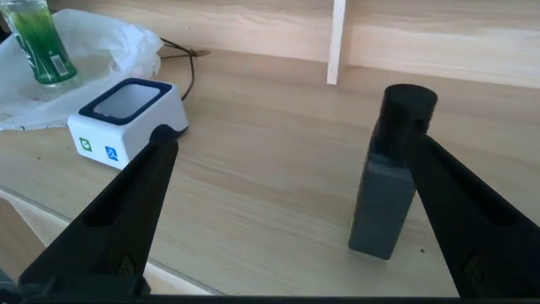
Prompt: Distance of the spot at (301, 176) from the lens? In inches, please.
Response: Roughly 13 inches

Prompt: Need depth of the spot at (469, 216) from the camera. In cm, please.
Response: Roughly 8 centimetres

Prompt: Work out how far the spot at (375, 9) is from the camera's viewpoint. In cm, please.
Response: Roughly 51 centimetres

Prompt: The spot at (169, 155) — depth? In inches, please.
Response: Roughly 4 inches

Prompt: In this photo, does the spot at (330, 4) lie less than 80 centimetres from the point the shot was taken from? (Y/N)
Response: Y

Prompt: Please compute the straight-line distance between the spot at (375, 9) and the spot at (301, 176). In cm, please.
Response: Roughly 36 centimetres

